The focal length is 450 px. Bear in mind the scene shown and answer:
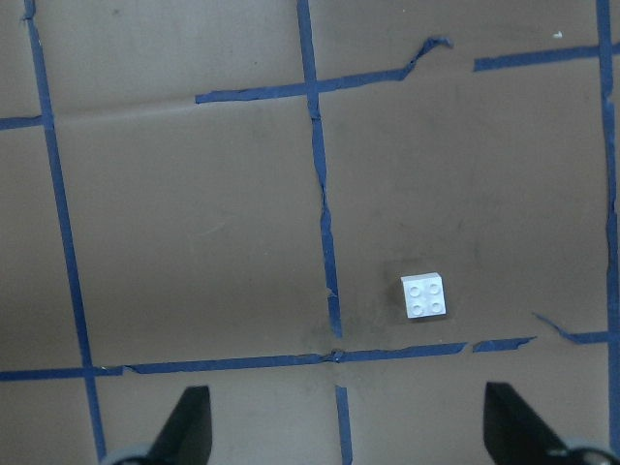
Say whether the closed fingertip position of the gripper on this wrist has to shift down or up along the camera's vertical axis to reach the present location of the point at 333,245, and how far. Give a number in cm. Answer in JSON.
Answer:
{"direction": "up", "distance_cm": 4.6}

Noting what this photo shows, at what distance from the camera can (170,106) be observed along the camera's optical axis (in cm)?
39.3

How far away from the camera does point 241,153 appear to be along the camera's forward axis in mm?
393

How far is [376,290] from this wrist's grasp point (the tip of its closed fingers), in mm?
241

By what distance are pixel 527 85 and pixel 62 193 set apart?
1.369ft

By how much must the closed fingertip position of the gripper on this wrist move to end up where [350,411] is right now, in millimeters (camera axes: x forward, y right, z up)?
(252, 21, -107)

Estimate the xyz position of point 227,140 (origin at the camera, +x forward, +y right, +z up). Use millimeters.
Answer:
(392, -78, 78)

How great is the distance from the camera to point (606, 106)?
36.4 centimetres

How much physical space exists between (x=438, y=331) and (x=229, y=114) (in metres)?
0.265

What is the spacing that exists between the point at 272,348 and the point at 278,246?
94 millimetres

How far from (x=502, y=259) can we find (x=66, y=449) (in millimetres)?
453

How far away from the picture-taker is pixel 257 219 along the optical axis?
0.398m

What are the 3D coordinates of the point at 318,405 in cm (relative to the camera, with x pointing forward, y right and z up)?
(41.3, 0.2, -16.2)

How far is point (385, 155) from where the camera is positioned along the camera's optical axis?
0.383 meters

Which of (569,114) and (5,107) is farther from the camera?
(5,107)

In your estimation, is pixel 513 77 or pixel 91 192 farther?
pixel 91 192

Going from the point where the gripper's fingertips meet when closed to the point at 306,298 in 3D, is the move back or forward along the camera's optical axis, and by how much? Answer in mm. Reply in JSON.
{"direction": "forward", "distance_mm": 243}

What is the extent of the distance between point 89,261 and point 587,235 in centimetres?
44.1

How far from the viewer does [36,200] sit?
41.3 cm

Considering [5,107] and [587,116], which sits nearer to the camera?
[587,116]

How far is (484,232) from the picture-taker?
383mm

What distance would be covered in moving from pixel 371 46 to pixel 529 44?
0.420ft

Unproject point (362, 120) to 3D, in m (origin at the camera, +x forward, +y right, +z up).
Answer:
(0.381, 0.040, 0.093)

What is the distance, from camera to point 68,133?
1.323 feet

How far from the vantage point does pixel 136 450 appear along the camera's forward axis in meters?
0.433
